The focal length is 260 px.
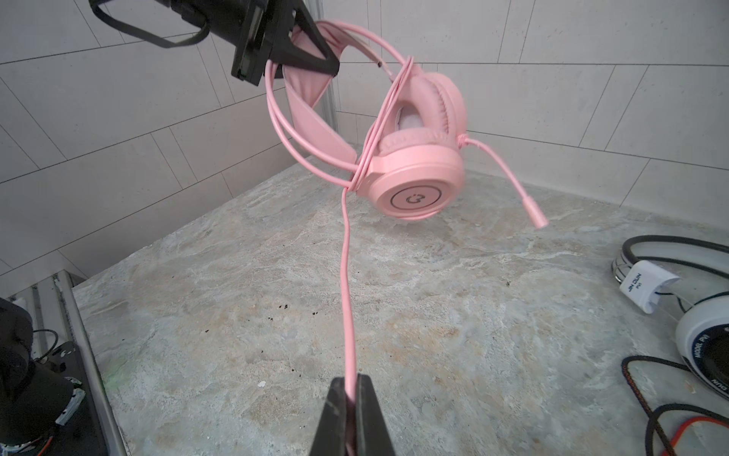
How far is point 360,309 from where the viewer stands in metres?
0.362

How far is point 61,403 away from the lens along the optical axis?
280 mm

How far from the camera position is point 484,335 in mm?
314

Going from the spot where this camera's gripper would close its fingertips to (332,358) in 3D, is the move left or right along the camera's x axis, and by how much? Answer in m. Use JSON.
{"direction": "left", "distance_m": 0.022}

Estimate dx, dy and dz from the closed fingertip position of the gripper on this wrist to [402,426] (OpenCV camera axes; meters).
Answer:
(0.053, 0.119, 0.163)

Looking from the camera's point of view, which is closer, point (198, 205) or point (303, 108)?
point (303, 108)

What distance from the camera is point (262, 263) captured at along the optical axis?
451 mm

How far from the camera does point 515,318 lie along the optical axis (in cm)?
32.6

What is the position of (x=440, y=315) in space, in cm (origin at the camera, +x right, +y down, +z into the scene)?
(11.9, 8.8, 34.0)

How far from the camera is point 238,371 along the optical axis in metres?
0.317

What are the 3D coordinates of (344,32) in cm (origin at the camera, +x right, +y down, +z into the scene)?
(-0.8, -21.9, 28.1)

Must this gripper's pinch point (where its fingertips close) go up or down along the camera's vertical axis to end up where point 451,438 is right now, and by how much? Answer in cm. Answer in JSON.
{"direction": "down", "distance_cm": 12.3}

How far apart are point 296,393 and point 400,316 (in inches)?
6.11

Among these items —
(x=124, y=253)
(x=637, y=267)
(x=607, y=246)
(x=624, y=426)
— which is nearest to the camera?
(x=624, y=426)

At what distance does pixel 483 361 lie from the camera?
0.293 meters

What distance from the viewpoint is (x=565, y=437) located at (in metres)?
0.238

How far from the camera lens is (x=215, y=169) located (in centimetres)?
63.8

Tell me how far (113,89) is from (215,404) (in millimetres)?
542

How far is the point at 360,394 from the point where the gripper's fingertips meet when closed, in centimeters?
1.8

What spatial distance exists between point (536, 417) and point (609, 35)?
0.522 m

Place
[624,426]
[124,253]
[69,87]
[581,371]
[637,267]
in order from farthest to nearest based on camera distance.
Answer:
1. [124,253]
2. [69,87]
3. [637,267]
4. [581,371]
5. [624,426]

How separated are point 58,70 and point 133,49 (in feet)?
0.375

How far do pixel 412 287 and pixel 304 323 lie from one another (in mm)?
161

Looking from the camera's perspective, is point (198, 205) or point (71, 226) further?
point (198, 205)

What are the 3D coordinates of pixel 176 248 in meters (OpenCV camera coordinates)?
(-0.347, 0.005, 0.509)

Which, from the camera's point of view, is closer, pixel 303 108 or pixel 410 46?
pixel 303 108

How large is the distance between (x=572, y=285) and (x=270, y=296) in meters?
0.432
